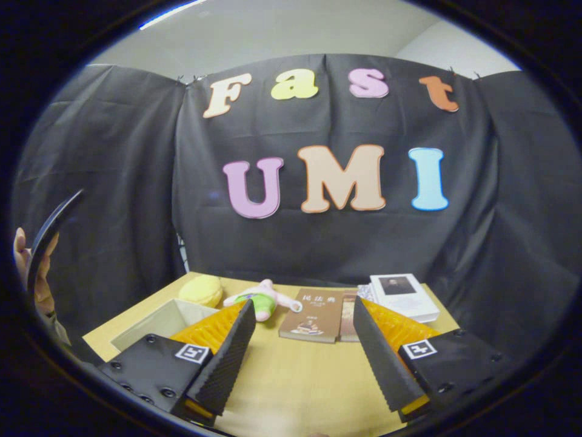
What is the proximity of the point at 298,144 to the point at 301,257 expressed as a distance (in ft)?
2.023

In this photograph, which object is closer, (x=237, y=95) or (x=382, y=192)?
(x=382, y=192)

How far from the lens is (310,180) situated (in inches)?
34.67

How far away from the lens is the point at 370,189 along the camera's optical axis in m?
0.805

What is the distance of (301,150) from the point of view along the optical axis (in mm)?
872

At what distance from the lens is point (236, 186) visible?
38.75 inches

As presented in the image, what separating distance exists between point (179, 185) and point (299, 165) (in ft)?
2.423

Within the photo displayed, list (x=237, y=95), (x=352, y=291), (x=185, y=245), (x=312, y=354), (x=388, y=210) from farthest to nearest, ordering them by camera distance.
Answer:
1. (x=185, y=245)
2. (x=237, y=95)
3. (x=388, y=210)
4. (x=352, y=291)
5. (x=312, y=354)

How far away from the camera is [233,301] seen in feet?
2.007

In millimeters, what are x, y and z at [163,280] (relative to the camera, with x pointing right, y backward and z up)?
(-765, -949, -402)

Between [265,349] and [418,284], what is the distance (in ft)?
1.768

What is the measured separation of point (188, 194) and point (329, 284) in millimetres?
959

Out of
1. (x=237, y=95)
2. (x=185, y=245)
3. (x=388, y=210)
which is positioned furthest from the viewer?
(x=185, y=245)

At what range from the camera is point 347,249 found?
87.1 cm

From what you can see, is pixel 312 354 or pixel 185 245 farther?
pixel 185 245

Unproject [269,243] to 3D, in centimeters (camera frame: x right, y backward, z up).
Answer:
(-10.9, -98.3, -14.3)

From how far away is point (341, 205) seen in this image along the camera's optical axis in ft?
2.805

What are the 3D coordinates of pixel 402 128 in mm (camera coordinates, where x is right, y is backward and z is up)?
(495, -714, 476)

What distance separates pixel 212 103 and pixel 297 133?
0.648m

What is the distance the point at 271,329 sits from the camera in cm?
52.6

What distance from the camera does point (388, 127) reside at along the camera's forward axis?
2.409 ft

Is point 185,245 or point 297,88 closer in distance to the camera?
point 297,88

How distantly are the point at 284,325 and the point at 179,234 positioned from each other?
0.925m
